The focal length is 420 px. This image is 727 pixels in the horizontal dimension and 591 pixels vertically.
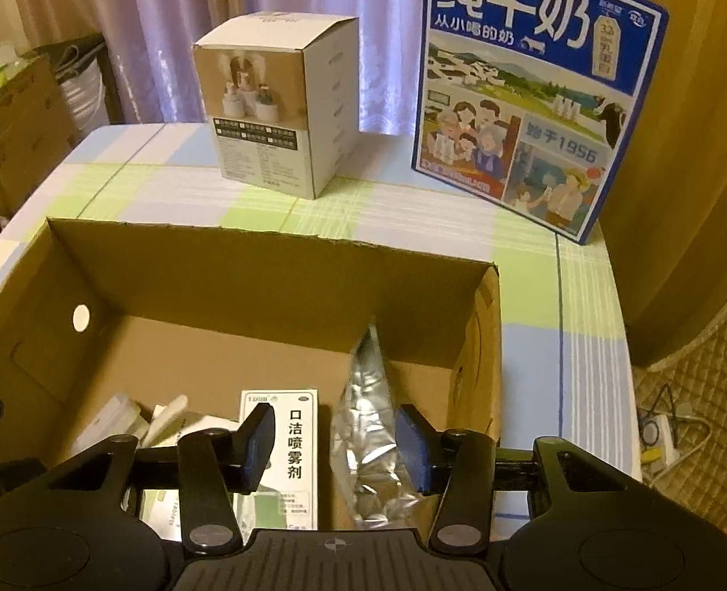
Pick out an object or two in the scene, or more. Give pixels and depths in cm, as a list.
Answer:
- silver pouch (367,430): 21.7 cm

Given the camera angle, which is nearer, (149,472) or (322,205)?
(149,472)

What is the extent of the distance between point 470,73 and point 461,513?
0.381 m

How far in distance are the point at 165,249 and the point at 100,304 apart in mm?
125

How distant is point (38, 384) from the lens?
24.5cm

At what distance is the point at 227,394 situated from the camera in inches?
11.61

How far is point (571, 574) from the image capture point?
0.044 m

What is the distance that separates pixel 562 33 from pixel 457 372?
0.286 meters

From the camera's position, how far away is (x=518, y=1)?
27.1 centimetres

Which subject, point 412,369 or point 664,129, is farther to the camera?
point 664,129

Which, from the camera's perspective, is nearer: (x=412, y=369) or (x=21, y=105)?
(x=412, y=369)

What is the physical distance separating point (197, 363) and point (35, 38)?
5.627 feet

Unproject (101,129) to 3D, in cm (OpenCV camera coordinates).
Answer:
(-41.8, -27.4, 55.2)

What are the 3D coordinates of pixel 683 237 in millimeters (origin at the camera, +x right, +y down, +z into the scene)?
(483, -91, 497)

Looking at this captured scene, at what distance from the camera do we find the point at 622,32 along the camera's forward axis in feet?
0.777

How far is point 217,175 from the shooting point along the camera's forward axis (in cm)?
46.2

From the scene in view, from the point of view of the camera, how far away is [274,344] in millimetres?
324

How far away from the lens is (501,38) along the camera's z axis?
11.99 inches
